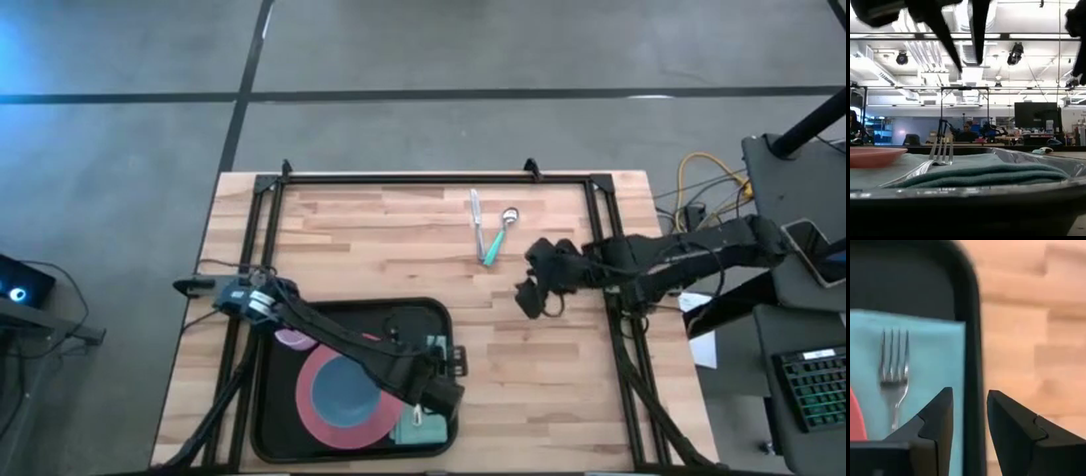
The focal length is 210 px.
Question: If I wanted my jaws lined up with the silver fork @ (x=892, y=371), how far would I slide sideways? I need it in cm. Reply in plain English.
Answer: It comes to 6.7 cm left.

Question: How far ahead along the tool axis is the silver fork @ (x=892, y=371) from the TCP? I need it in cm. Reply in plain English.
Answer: Around 9.0 cm to go.

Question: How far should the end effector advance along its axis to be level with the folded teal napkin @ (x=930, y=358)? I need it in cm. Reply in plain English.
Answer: 10.3 cm more.

